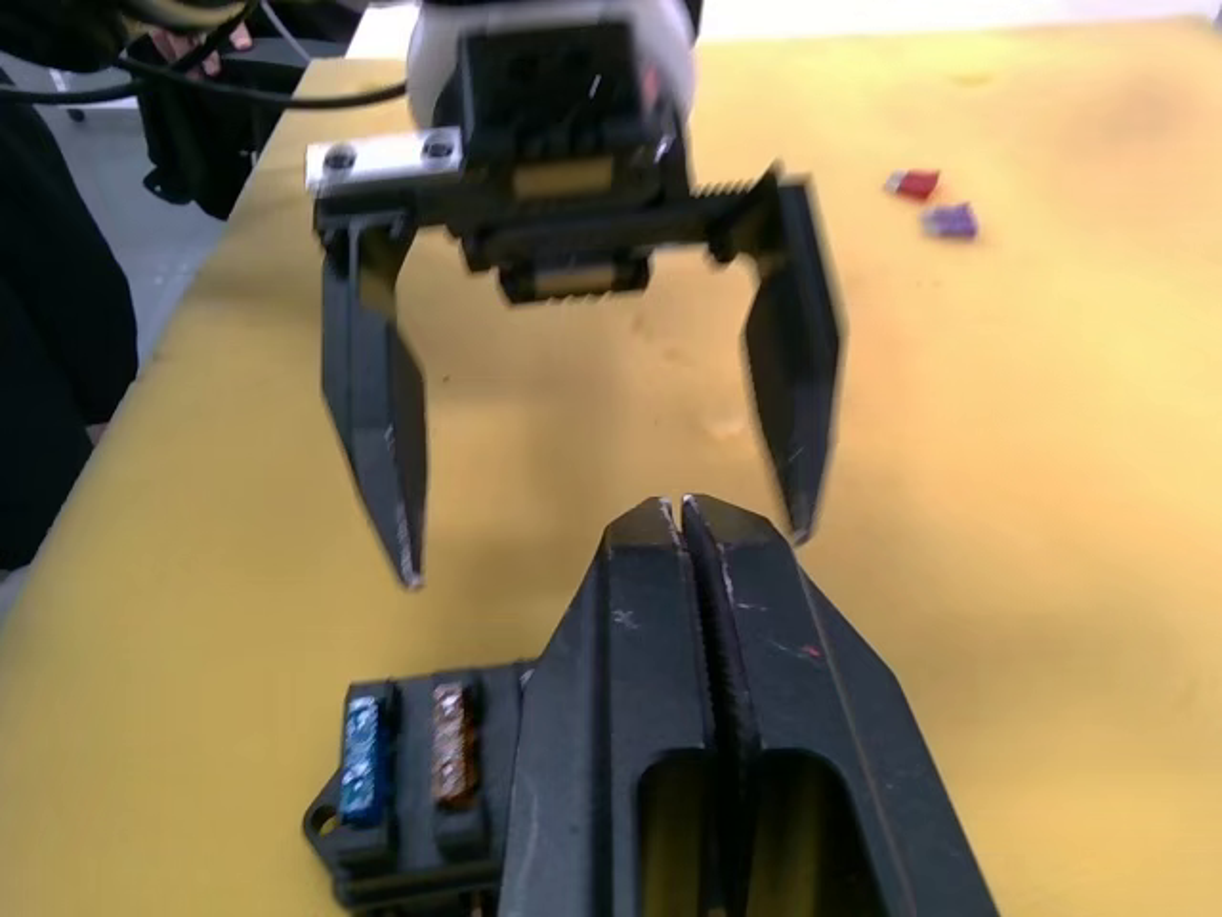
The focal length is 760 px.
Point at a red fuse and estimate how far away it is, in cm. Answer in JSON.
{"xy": [909, 182], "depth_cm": 31.3}
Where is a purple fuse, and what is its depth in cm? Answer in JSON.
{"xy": [944, 220], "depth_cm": 29.7}
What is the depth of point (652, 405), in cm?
22.6
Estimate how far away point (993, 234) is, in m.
0.290
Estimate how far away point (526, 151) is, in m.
0.149
